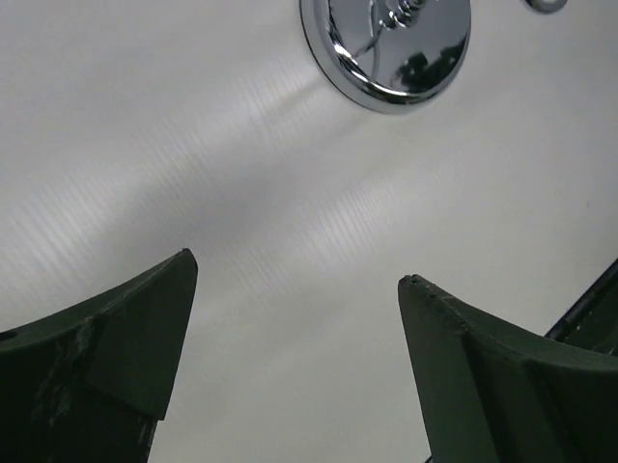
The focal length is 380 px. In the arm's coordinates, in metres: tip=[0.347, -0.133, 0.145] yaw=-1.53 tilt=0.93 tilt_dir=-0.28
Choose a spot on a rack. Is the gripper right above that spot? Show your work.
Rack: at (398, 56)
Spot straight below the gripper: (234, 261)
Error right in the image ≈ 0.118 m
Error up in the image ≈ 0.152 m
Image right, in the arm's axes = (cos(yaw), sin(yaw)) = (cos(-1.53), sin(-1.53)) = (0.041, -0.999)
Image up, in the arm's axes = (-sin(yaw), cos(yaw)) = (0.999, 0.041)
Move = error right × image right + error up × image up = 0.118 × (0.041, -0.999) + 0.152 × (0.999, 0.041) = (0.157, -0.112) m
Goal = tip + move = (0.347, -0.133) + (0.157, -0.112) = (0.504, -0.245) m
Length of the move = √(0.157² + (-0.112)²) = 0.193 m
Lined up (within 0.02 m)? 0.193 ≥ 0.02, so no
